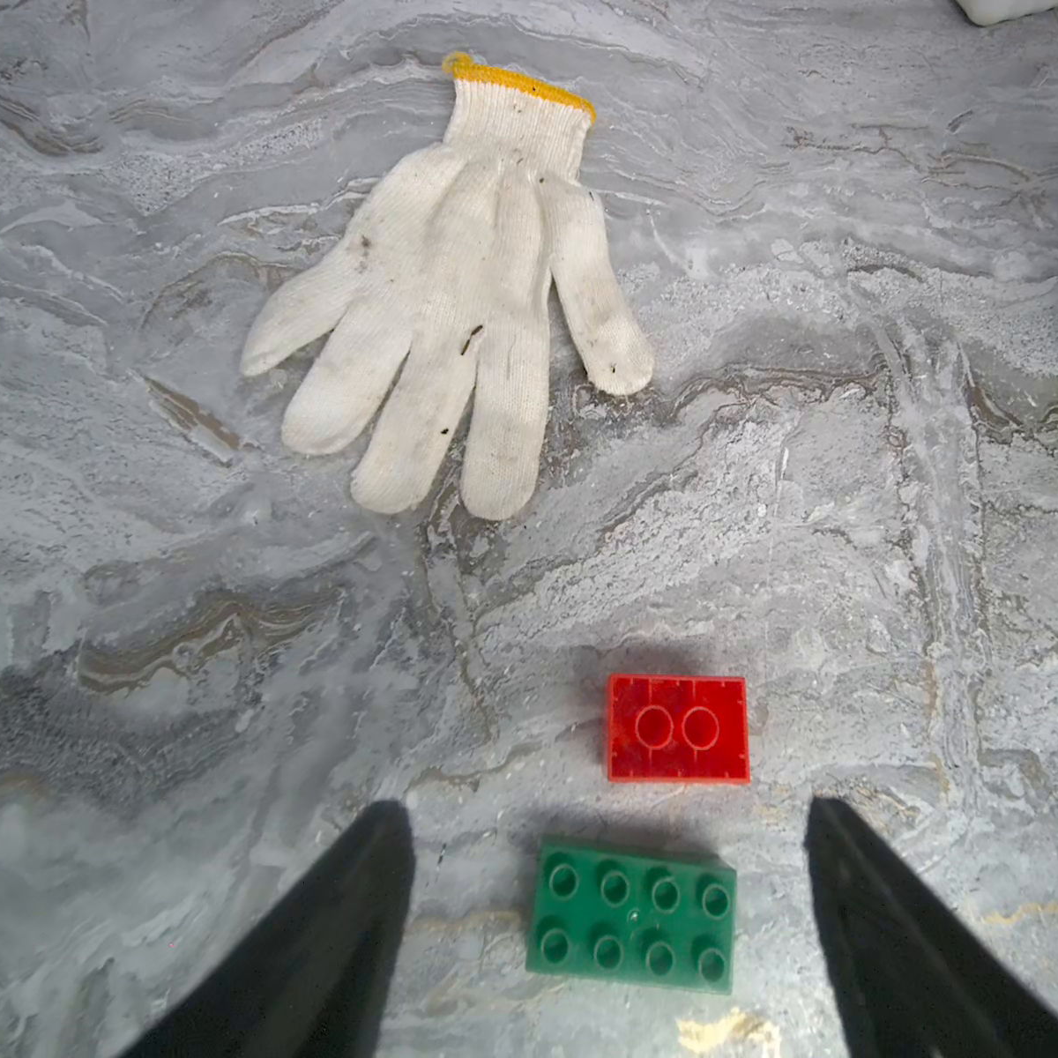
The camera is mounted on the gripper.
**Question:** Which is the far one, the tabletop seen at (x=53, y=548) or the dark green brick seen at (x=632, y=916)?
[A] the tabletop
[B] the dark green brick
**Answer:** A

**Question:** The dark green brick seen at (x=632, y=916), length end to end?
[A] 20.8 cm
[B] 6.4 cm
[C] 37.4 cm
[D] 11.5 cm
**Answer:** B

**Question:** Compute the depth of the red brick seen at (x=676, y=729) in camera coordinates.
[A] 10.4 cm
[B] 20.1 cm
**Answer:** B

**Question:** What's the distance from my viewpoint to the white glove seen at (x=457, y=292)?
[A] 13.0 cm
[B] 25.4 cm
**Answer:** B

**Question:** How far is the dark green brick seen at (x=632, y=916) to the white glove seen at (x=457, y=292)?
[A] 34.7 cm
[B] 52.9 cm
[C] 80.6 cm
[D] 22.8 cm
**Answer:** D

